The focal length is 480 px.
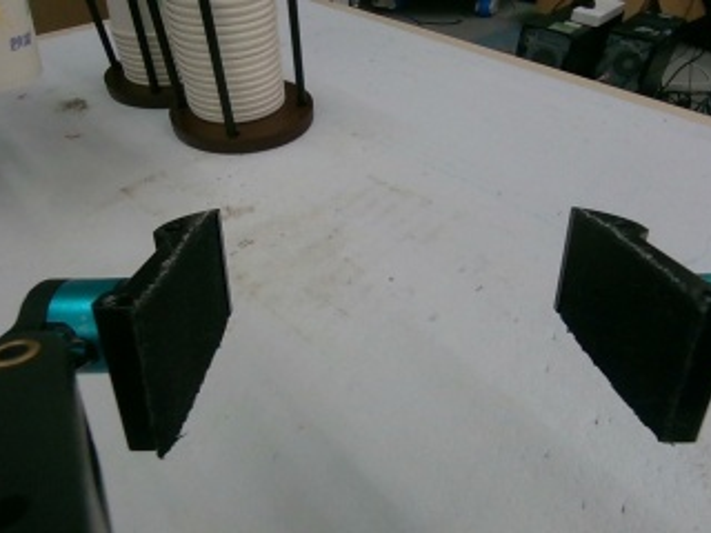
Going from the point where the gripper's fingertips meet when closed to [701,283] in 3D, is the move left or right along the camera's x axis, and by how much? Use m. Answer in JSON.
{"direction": "right", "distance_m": 0.047}

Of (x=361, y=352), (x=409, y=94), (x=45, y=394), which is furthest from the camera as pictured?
(x=409, y=94)

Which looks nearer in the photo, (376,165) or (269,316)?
(269,316)

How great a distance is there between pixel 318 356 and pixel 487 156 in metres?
0.202

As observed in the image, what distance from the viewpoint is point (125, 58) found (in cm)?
38.2

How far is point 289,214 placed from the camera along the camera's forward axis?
28.6 centimetres

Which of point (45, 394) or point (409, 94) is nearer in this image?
point (45, 394)

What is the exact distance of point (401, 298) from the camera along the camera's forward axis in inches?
9.35

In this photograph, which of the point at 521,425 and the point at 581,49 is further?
the point at 581,49

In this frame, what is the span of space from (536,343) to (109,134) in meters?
0.325

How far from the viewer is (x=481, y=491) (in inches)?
6.71

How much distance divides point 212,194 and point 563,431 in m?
0.232

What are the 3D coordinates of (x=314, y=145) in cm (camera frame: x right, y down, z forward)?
(-2.9, -8.7, 34.6)

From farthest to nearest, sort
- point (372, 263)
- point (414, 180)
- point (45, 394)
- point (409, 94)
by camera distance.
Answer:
point (409, 94) > point (414, 180) > point (372, 263) > point (45, 394)

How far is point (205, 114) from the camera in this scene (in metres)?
0.343

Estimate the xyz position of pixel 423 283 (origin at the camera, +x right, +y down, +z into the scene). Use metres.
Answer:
(0.034, 0.008, 0.245)

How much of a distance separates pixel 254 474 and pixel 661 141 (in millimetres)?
362

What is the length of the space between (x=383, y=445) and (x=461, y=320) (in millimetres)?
73

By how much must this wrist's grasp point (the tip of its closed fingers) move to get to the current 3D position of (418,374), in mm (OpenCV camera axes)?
(18, 39, 93)

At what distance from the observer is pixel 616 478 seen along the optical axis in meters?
0.175

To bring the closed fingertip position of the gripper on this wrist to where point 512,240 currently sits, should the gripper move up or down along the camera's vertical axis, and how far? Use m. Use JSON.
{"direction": "up", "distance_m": 0.021}

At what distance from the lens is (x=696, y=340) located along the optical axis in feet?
0.240

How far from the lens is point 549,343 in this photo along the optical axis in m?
0.219

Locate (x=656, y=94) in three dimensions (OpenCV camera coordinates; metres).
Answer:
(1.055, -0.604, 1.680)

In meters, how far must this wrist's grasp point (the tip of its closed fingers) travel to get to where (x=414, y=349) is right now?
0.109

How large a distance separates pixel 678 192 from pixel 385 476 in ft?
0.878

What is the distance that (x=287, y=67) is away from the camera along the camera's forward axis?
45.0 cm
